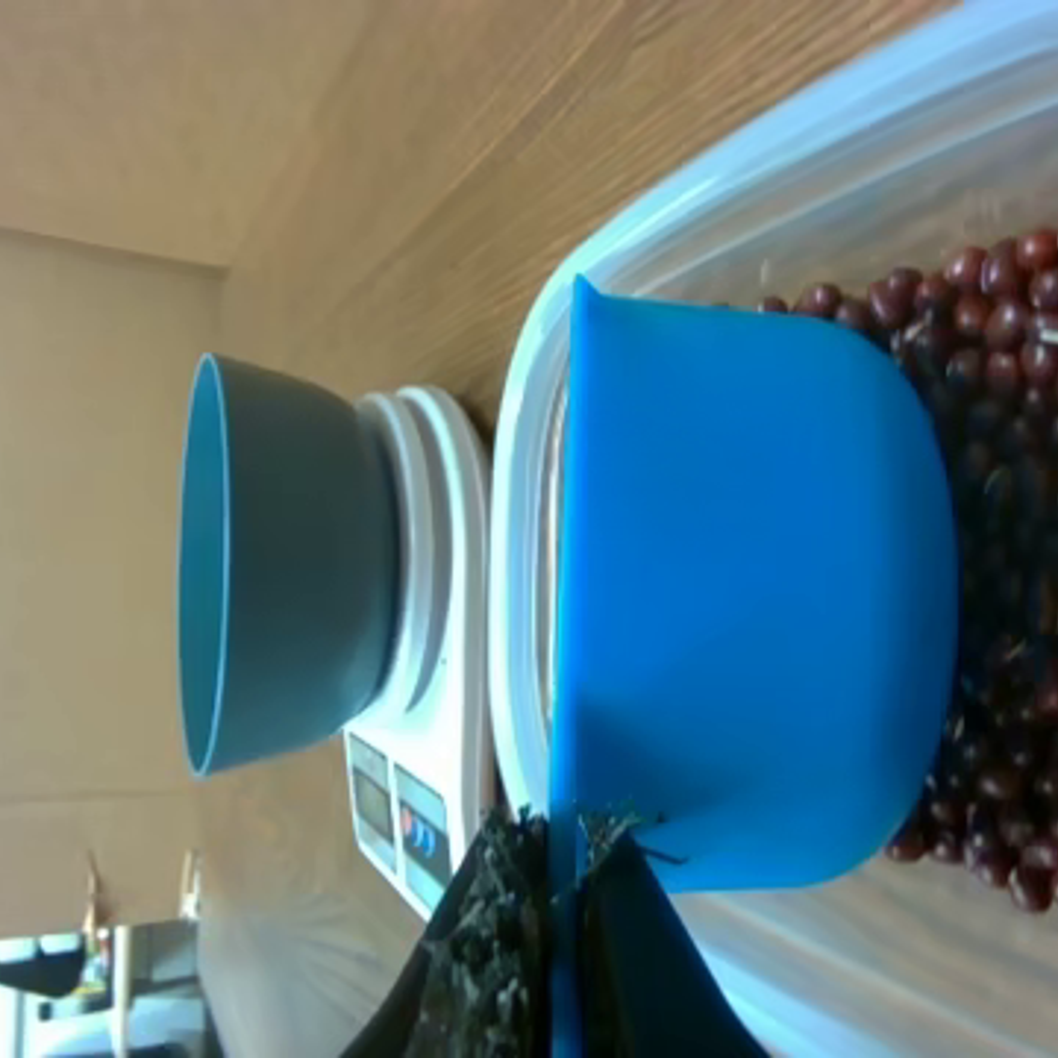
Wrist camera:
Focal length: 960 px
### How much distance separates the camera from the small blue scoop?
About 10.6 cm

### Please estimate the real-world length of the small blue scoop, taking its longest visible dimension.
About 7.1 cm

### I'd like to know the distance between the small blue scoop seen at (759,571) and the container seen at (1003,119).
About 5.5 cm

